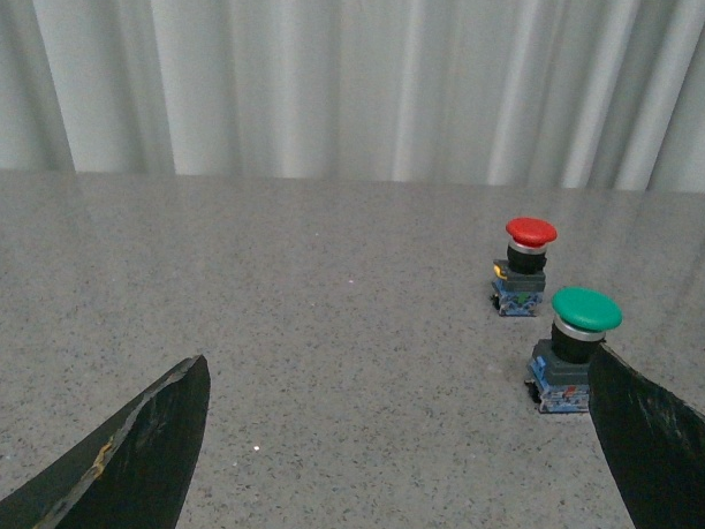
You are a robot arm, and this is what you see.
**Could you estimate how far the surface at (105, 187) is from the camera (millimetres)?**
Around 637 millimeters.

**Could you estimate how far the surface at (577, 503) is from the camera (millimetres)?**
Around 235 millimeters.

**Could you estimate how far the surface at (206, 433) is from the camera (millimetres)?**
Around 267 millimeters.

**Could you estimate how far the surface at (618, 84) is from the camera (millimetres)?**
Around 616 millimeters.

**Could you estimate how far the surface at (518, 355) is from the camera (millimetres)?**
Around 339 millimeters.

